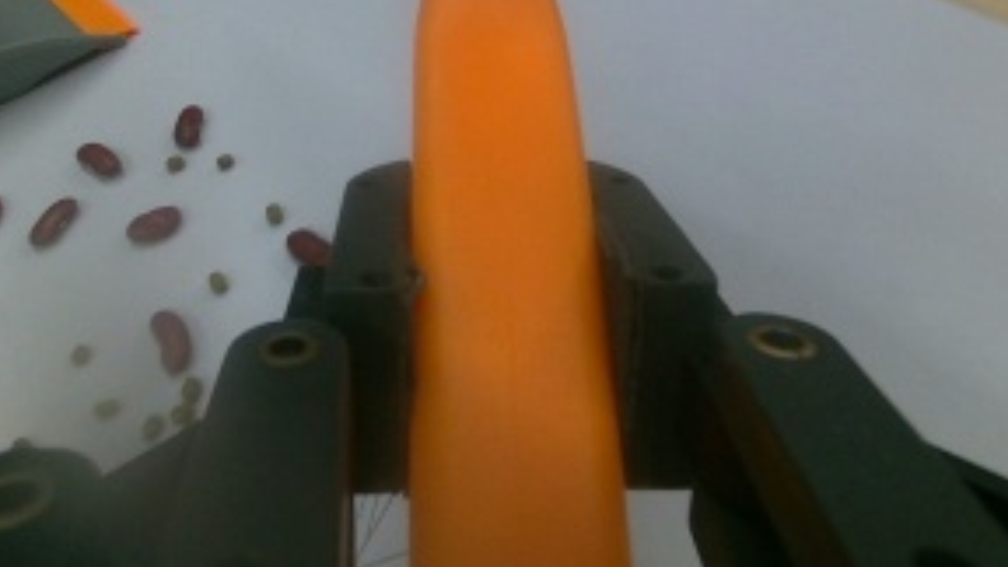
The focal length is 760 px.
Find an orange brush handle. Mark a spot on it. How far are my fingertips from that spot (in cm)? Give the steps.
Where the fingertips would meet: pixel (478, 239), depth ~ 11.2 cm
Orange brush handle: pixel (516, 446), depth ~ 7.3 cm
Forward = object depth - fingertip depth = 7.3 - 11.2 = -3.9 cm
Right of the fingertips ~ 0.1 cm
Down from the fingertips ~ 1.7 cm
Distance = sqrt(forward**2 + right**2 + down**2) = sqrt((-3.9)**2 + 0.1**2 + 1.7**2) = 4.3 cm
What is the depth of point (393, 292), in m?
0.077
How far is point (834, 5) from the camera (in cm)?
23.5
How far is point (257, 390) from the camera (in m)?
0.066
